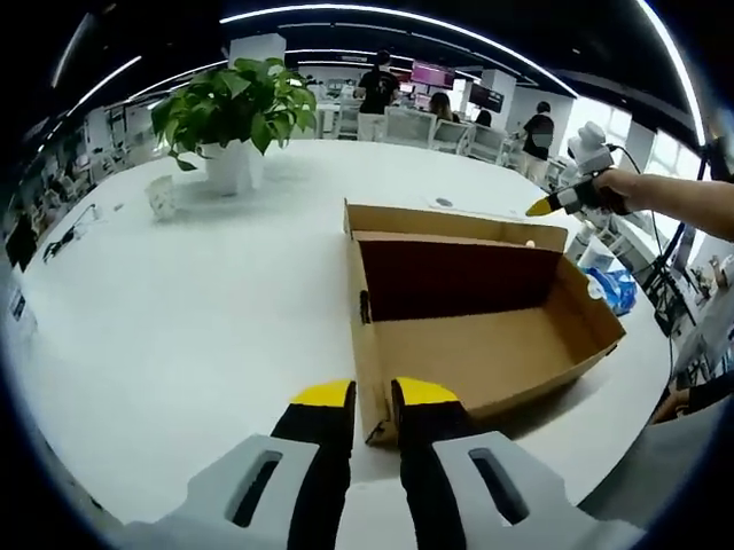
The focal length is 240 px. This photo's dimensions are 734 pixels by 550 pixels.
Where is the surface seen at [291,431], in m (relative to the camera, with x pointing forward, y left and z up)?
(0.066, 0.029, -0.054)

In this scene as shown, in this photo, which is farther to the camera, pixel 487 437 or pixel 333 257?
pixel 333 257

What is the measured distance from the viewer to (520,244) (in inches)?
14.11

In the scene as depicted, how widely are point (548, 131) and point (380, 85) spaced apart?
7.688 feet

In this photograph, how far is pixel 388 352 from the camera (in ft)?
0.754

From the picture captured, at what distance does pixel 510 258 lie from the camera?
0.827 ft

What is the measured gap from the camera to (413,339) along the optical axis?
24.4 centimetres

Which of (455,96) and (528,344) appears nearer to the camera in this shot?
(528,344)

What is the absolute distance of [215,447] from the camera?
0.129m

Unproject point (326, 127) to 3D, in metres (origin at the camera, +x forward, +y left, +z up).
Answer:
(2.864, 0.681, 1.984)

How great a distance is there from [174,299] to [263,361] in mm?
162

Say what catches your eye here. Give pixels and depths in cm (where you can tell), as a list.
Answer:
- potted plant (235, 109): 29.4 cm
- small white cup (162, 197)
- open brown cardboard shoe box (482, 355): 23.6 cm

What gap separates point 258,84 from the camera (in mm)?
302

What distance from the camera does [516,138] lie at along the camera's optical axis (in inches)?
107.84

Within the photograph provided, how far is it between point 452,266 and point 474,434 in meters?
0.198

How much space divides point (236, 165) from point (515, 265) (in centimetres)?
51.8

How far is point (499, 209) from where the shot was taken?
0.562 meters

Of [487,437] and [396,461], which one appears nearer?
[487,437]
